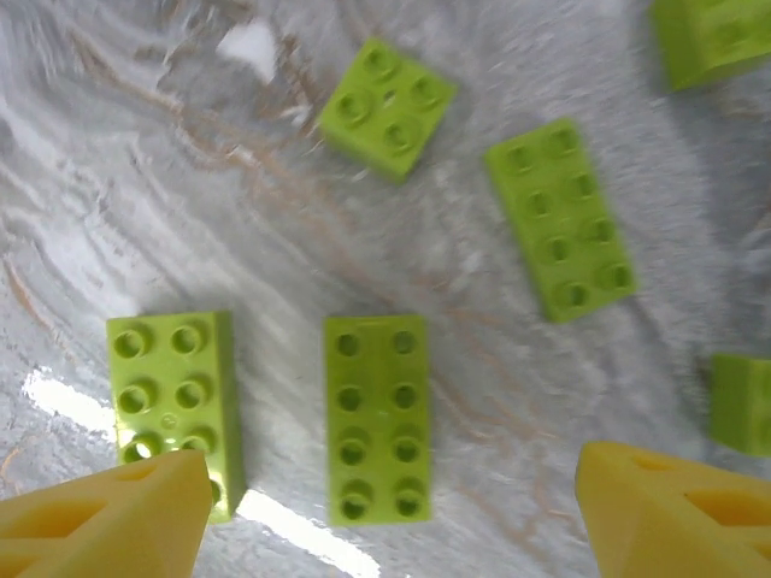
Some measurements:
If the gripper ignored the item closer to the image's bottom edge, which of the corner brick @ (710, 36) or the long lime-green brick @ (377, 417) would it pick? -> the corner brick
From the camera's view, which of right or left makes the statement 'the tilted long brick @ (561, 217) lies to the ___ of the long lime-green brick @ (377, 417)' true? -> right
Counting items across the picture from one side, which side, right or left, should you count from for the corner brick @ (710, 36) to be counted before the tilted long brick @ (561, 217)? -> right
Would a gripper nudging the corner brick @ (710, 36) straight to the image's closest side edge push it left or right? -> right
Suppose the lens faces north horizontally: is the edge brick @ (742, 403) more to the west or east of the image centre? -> east
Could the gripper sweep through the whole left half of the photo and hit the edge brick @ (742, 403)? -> no
